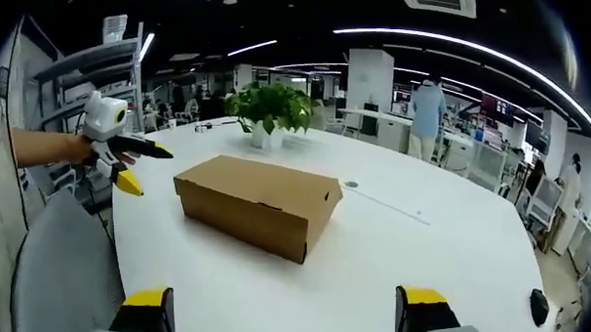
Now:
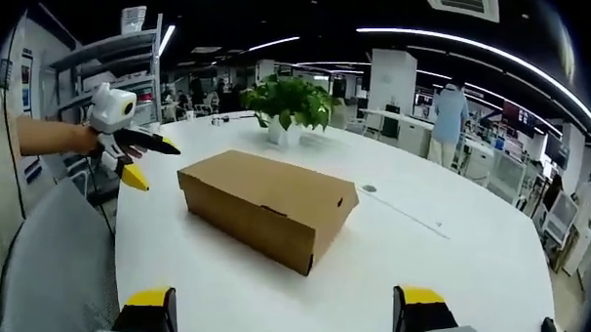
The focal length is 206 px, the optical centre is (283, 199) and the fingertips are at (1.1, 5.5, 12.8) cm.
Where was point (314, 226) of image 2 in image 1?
[307, 217]
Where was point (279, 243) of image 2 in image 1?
[274, 236]
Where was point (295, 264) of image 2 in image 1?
[291, 253]
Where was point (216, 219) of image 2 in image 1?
[213, 219]
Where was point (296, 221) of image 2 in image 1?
[291, 213]
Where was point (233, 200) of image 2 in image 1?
[230, 200]
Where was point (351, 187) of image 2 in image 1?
[335, 183]
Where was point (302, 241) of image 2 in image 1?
[296, 232]
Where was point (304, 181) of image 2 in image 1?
[293, 180]
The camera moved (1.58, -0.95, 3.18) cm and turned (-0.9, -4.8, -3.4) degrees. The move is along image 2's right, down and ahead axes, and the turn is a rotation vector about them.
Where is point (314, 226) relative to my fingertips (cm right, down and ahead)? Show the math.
Same point in image 1: (307, 217)
Lens distortion: too large to triangulate
Depth by eye ≈ 23.4 cm
Right of the camera = (x - centre x) × depth / focal length = (314 - 283) × 23.4 / 206 = 3.5 cm
Down from the camera = (y - centre y) × depth / focal length = (226 - 199) × 23.4 / 206 = 3.1 cm
From the fingertips = (right, down, depth) - fingertips = (3.5, 3.1, 23.4) - (1.1, 5.5, 12.8) = (2.4, -2.4, 10.6) cm
If I closed now, would that point be between the fingertips? no
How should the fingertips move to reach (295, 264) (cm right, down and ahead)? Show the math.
Same point in image 1: (291, 253)
Lens distortion: too large to triangulate
Depth by eye ≈ 28.1 cm
Right of the camera ≈ 1.7 cm
Down from the camera ≈ 9.1 cm
From the fingertips = (right, down, depth) - fingertips = (1.7, 9.1, 28.1) - (1.1, 5.5, 12.8) = (0.6, 3.6, 15.3) cm
If I closed now, would that point be between the fingertips? no
